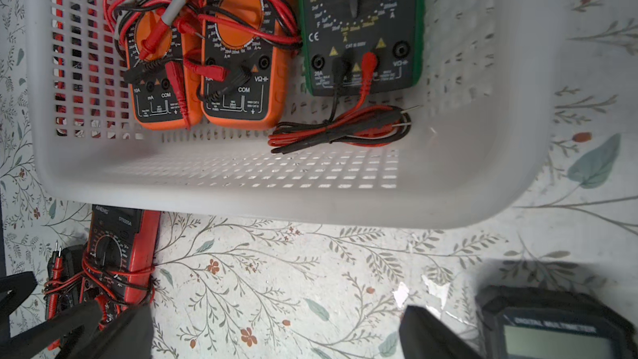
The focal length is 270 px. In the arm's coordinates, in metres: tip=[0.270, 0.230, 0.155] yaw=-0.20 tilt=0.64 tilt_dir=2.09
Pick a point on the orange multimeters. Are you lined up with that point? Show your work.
Orange multimeters: pixel (239, 56)
Going straight down, the gripper lands at: (359, 232)
Gap right in the image ≈ -0.088 m
Gap up in the image ≈ 0.136 m
Image right, in the arm's axes = (cos(yaw), sin(yaw)) = (cos(-0.20), sin(-0.20)) = (0.980, -0.199)
Image up, in the arm's axes = (-sin(yaw), cos(yaw)) = (0.199, 0.980)
Move = gap right × image right + gap up × image up = -0.088 × (0.980, -0.199) + 0.136 × (0.199, 0.980) = (-0.059, 0.151) m
New position = tip + move = (0.270, 0.230) + (-0.059, 0.151) = (0.211, 0.381) m
Distance to move = √((-0.059)² + 0.151²) = 0.162 m
Lined up (within 0.02 m)? 0.162 ≥ 0.02, so no
